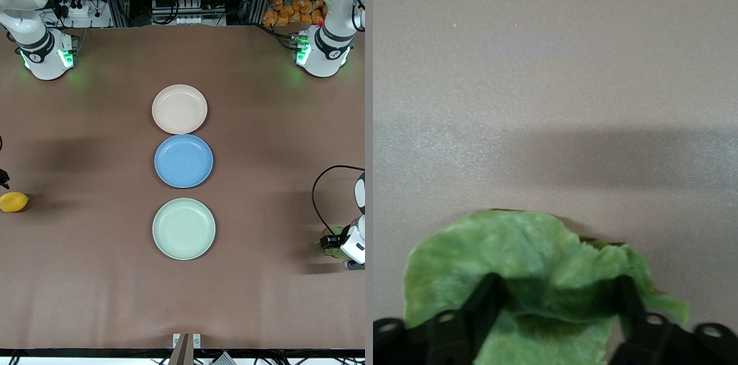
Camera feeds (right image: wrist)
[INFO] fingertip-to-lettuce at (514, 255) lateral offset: 1.9 cm to the left
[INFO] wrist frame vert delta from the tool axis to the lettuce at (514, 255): 3.2 cm up
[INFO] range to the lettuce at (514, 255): 13.8 cm
